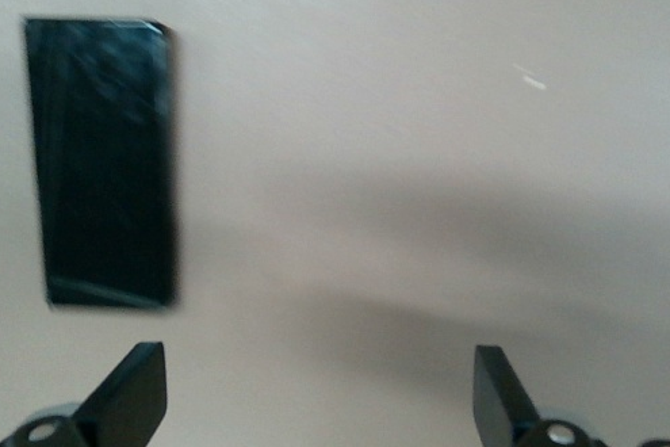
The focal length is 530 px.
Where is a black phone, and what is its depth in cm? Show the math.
Position in the image: (99, 71)
Edge pixels: (97, 19), (102, 305)
Apparent span = sqrt((102 - 97)^2 + (305 - 19)^2) = 286 px
Physical span ≈ 15.4 cm
Depth = focal length * physical span / apparent span = 530 * 15.4 / 286 = 28.5 cm
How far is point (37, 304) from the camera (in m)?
0.30
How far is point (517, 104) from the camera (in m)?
0.27
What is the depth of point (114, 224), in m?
0.28
